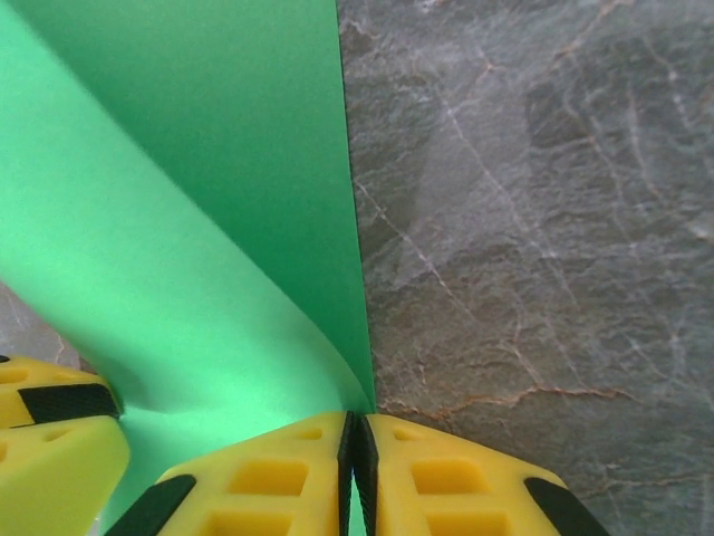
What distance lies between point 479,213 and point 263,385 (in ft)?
0.207

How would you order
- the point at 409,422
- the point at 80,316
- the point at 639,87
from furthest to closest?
the point at 80,316, the point at 409,422, the point at 639,87

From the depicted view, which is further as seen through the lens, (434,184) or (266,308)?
(266,308)

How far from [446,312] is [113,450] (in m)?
0.096

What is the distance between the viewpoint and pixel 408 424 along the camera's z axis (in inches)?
3.15

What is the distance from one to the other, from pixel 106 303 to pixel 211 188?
52 mm

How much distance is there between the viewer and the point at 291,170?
0.260 feet

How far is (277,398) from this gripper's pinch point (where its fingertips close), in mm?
21

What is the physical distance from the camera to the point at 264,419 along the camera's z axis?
0.346 feet

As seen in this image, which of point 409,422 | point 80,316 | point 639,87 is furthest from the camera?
point 80,316

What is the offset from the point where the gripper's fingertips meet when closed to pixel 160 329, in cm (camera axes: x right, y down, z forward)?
(-5.1, -1.9, 1.5)

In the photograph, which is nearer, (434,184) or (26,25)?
(434,184)

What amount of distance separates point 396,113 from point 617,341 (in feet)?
0.159

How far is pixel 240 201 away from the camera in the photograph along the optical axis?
0.279 feet

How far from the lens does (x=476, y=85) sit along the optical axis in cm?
6.3

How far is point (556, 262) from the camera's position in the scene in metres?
0.065

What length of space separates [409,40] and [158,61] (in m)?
0.049

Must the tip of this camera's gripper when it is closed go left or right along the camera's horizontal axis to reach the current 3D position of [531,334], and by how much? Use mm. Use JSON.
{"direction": "right", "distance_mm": 27}

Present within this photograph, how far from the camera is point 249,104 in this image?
78 millimetres

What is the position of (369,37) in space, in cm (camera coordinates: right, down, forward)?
(0.1, -3.6, 6.9)

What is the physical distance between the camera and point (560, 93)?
0.059m

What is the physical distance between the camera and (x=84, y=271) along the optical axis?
0.367 ft

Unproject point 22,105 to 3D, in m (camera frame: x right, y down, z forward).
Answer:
(-0.077, -0.036, 0.098)

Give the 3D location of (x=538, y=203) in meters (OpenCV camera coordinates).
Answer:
(0.026, -0.009, 0.064)

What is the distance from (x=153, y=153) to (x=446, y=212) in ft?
0.202

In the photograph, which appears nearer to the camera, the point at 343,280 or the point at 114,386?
the point at 343,280

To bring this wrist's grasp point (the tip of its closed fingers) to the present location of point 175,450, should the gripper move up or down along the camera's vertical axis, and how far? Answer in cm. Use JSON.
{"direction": "down", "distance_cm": 1.9}
